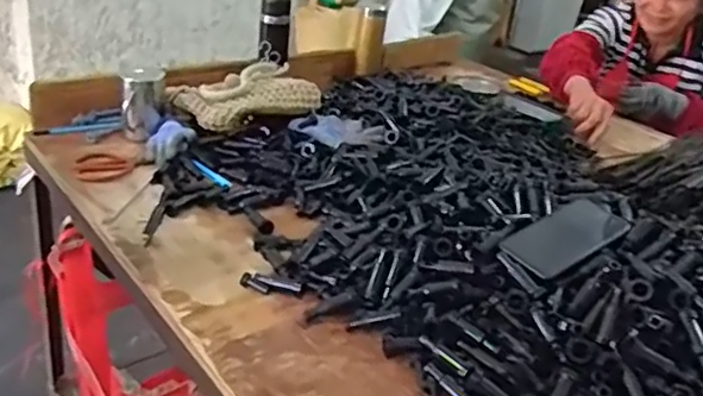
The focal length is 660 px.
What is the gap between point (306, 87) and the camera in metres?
1.177

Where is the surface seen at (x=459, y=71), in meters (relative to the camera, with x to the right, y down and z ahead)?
(0.261, -0.309, 1.618)

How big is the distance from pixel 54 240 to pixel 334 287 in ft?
2.103

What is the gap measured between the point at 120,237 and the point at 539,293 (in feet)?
1.733

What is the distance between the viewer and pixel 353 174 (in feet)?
3.385

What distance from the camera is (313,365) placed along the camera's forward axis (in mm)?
723

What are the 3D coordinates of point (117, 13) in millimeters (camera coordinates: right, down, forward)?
(-914, -717, 2473)

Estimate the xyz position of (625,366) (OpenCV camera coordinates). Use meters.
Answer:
(0.265, 0.163, 0.688)

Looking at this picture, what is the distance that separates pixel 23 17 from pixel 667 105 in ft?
7.104

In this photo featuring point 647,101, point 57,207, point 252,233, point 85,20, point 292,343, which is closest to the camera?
point 292,343

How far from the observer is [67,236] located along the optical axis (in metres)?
1.231

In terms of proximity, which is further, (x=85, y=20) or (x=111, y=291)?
(x=85, y=20)

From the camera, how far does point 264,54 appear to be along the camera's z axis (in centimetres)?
127.3

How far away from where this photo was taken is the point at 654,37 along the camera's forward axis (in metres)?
1.525

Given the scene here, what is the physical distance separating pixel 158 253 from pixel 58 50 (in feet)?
6.264

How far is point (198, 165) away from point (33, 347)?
857mm

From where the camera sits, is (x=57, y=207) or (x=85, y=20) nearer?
(x=57, y=207)

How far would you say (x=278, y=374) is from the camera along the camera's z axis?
2.318 ft

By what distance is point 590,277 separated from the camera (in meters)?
0.758

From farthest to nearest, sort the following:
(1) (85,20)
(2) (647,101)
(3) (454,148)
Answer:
(1) (85,20) → (2) (647,101) → (3) (454,148)

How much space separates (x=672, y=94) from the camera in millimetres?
1485

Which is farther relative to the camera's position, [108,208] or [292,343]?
[108,208]

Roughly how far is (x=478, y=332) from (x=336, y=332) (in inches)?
6.23
